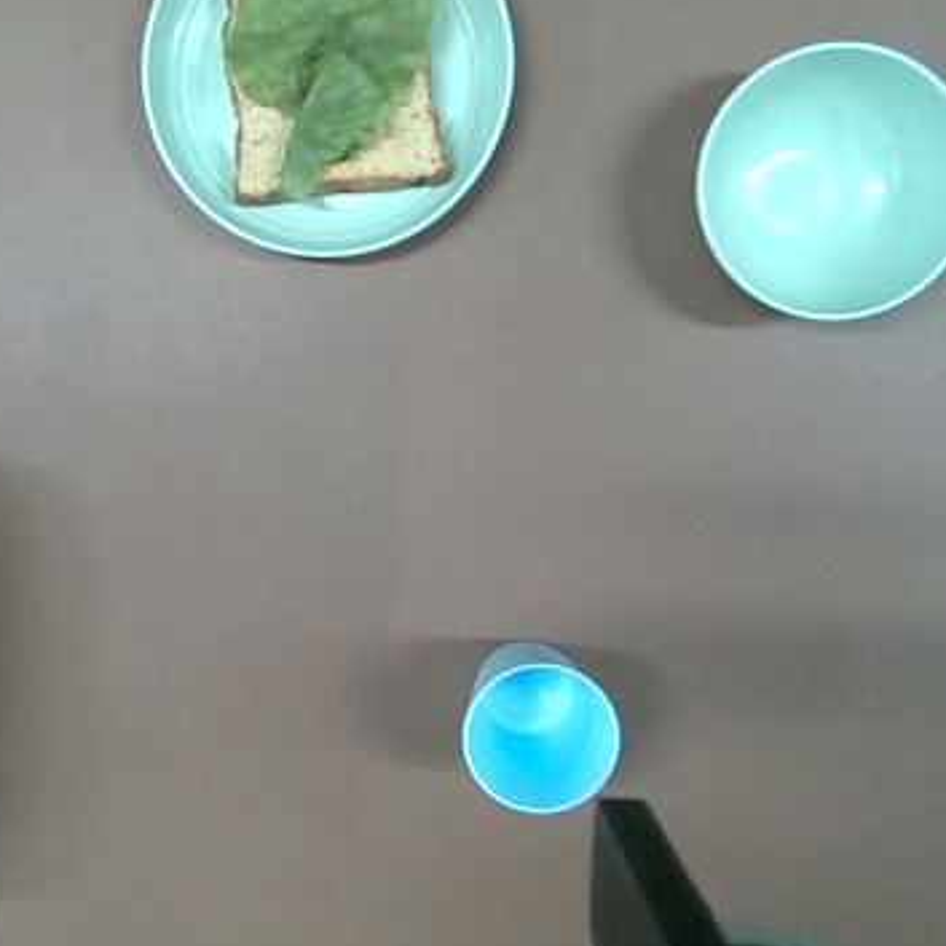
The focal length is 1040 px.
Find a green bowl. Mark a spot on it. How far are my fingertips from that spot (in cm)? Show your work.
Where the fingertips would meet: at (288, 854), depth: about 16.4 cm
Green bowl: at (837, 170), depth: about 54.6 cm
Ahead = object depth - fingertip depth = 54.6 - 16.4 = 38.2 cm
Right of the fingertips: about 26.6 cm
Down from the fingertips: about -21.6 cm
Total distance = sqrt(ahead^2 + right^2 + down^2) = sqrt(38.2^2 + 26.6^2 + (-21.6)^2) = 51.3 cm
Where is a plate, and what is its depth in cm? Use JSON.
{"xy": [188, 103], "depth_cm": 57.3}
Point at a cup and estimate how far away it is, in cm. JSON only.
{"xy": [539, 738], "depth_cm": 58.9}
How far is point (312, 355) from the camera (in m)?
0.591
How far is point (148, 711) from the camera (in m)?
0.618
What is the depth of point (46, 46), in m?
0.587
